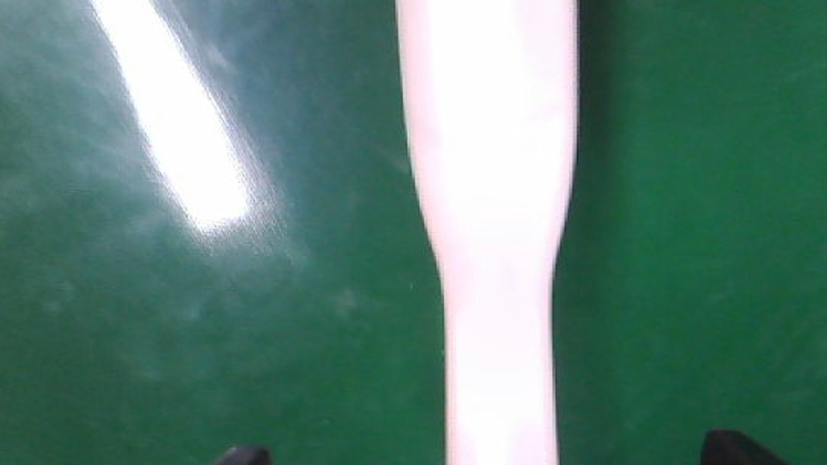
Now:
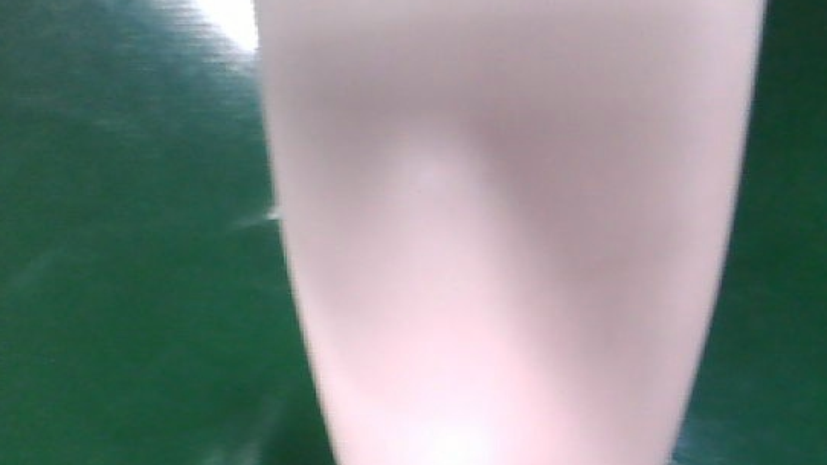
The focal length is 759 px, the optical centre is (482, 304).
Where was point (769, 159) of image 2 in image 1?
[579, 237]
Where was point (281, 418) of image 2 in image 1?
[243, 352]
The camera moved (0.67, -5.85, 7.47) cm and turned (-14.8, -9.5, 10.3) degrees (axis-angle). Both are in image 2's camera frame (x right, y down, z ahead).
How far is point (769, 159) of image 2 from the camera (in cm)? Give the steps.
In image 1: (579, 237)
Lens distortion: small
Corrected for the turn = (579, 237) rotated by (14.8, 9.5, -10.3) degrees = (687, -6)
Disparity in y = -6 - 159 = -165 px
Pixels from centre = -6 - 304 = -310 px
Depth = (focal length * move down - pixels from centre * move ahead) / disparity = (759 * (-5.85) - (-310) * 7.47) / (-165) = (-4440.15 - (-2315.7)) / (-165) = -2124.45 / (-165) = 12.9 cm
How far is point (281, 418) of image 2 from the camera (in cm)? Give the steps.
In image 1: (243, 352)
Lens distortion: small
Corrected for the turn = (243, 352) rotated by (14.8, 9.5, -10.3) degrees = (368, 187)
Disparity in y = 187 - 418 = -231 px
Pixels from centre = 187 - 304 = -117 px
Depth = (focal length * move down - pixels from centre * move ahead) / disparity = (759 * (-5.85) - (-117) * 7.47) / (-231) = (-4440.15 - (-873.99)) / (-231) = -3566.16 / (-231) = 15.4 cm
